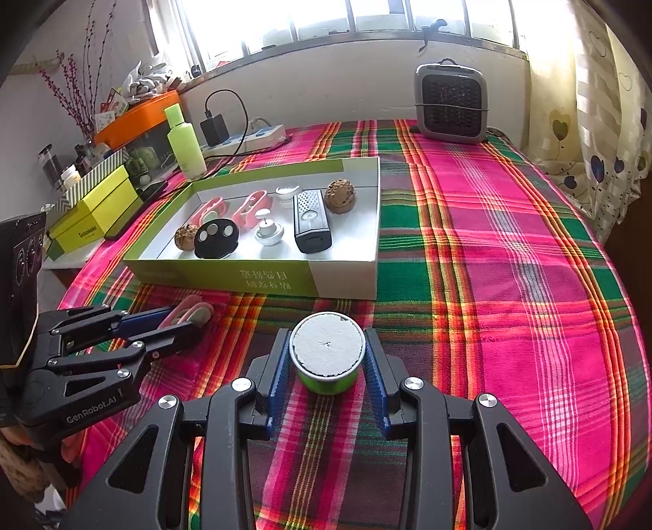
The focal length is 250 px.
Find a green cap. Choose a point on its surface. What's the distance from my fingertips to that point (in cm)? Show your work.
Where the fingertips would meet: pixel (325, 343), depth ≈ 12.9 cm
Green cap: pixel (326, 355), depth ≈ 10.5 cm
Forward = object depth − fingertip depth = 10.5 − 12.9 = -2.4 cm
Right of the fingertips ≈ 0.0 cm
Down from the fingertips ≈ -0.1 cm
Total distance = √(forward² + right² + down²) = √((-2.4)² + 0.0² + (-0.1)²) = 2.4 cm
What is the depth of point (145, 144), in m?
0.464
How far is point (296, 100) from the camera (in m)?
0.519
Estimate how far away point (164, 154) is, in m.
0.533
